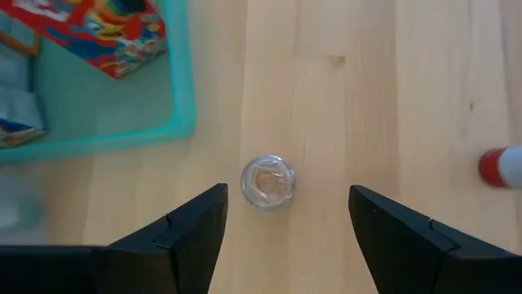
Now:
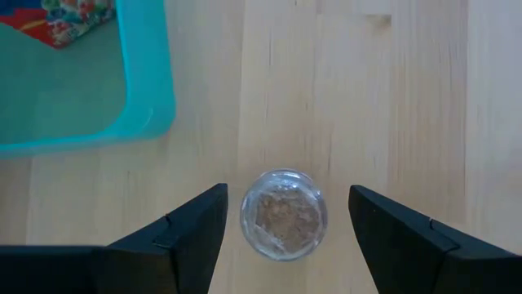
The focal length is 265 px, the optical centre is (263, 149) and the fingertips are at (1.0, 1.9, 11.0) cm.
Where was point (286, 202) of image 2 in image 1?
[270, 172]
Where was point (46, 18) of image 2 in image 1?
[115, 60]
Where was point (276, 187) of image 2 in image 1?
[264, 163]
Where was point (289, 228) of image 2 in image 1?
[272, 187]
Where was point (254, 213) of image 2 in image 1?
[249, 179]
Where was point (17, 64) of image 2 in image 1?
[87, 89]
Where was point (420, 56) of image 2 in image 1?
[364, 84]
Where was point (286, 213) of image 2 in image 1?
[270, 178]
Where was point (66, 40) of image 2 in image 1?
[123, 73]
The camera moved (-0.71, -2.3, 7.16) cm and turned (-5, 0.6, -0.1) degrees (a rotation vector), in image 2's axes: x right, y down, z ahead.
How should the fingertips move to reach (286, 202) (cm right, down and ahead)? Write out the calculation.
Match in image 1: (270, 172)
Lens distortion: small
With the camera's turn undone = (270, 172) rotated by (5, -0.6, 0.1) degrees = (267, 149)
Shift in y = 149 - 202 = -53 px
Pixels from centre = 149 - 149 = 0 px
Depth = (focal length · move down - pixels from centre · move ahead) / shift = (265 · (-2.3) - 0 · 7.16) / (-53) = (-609.5 - 0) / (-53) = -609.5 / (-53) = 11.5 cm
Right of the camera = (x - centre x) · depth / focal length = (286 - 263) · 11.5 / 265 = 1.0 cm
Down from the camera = (y - centre y) · depth / focal length = (202 - 149) · 11.5 / 265 = 2.3 cm
Offset = (right, down, depth) - fingertips = (1.0, 2.3, 11.5) - (1.0, 1.9, 11.0) = (0.0, 0.4, 0.5) cm
Between the fingers? yes
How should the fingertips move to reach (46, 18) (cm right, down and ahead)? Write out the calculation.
Match in image 1: (115, 60)
Lens distortion: small
With the camera's turn undone = (115, 60) rotated by (5, -0.6, 0.1) degrees = (106, 33)
Shift in x = 106 - 46 = 60 px
Pixels from centre = 106 - 263 = -157 px
Depth = (focal length · move right - pixels from centre · move ahead) / shift = (265 · (-0.71) - (-157) · 7.16) / 60 = (-188.15 - (-1124.12)) / 60 = 935.97 / 60 = 15.6 cm
Right of the camera ≈ -12.9 cm
Down from the camera ≈ -7.9 cm
Offset = (right, down, depth) - fingertips = (-12.9, -7.9, 15.6) - (1.0, 1.9, 11.0) = (-13.9, -9.8, 4.6) cm
Between the fingers? no
